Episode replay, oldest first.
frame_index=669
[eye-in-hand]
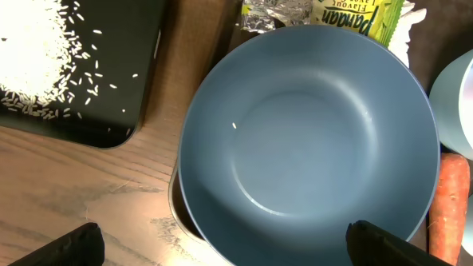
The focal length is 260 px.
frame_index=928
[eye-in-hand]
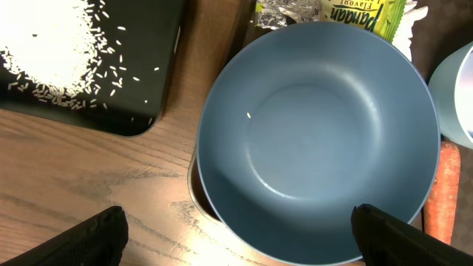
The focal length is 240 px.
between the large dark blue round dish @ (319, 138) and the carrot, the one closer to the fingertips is the large dark blue round dish.
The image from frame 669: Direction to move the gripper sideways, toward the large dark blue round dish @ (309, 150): right.
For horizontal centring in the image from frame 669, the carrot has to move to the left.
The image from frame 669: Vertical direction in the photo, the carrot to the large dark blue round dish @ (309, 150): up.
